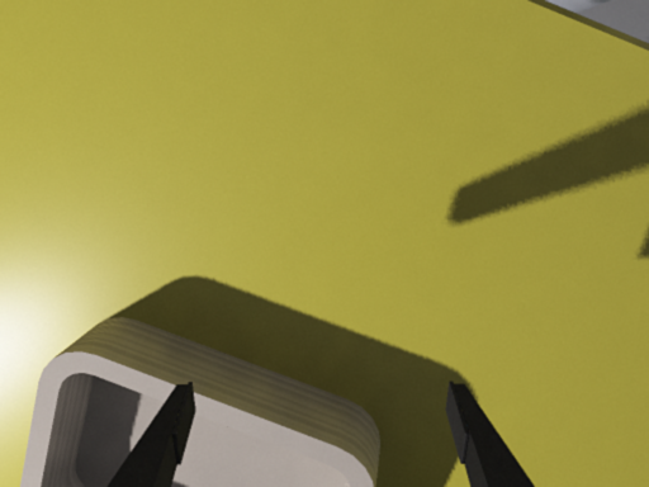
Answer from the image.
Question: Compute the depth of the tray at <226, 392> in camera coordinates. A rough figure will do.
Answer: Estimated at 18 cm.

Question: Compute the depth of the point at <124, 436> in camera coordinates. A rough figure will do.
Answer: Estimated at 21 cm.

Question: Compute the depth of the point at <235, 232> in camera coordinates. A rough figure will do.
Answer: Estimated at 18 cm.

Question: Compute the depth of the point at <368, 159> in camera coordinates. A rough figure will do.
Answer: Estimated at 17 cm.

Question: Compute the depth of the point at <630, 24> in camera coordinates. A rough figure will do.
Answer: Estimated at 83 cm.

